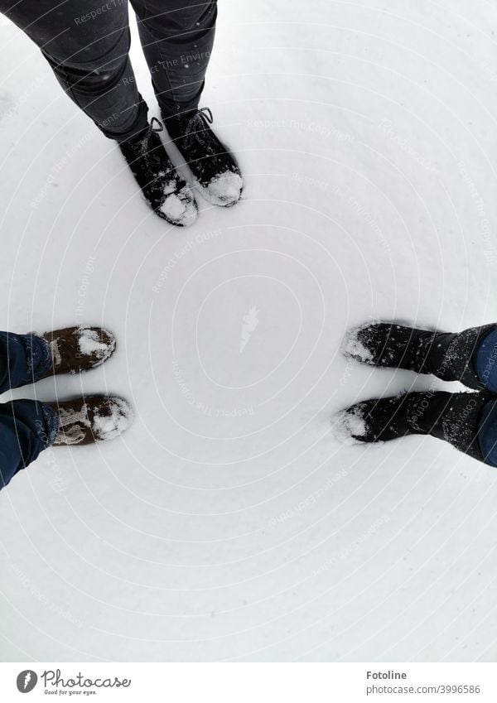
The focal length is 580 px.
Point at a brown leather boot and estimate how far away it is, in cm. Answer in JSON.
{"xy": [91, 419], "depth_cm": 139.7}
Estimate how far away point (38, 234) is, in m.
1.434
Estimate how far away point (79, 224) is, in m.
1.437
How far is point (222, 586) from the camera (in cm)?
147.2
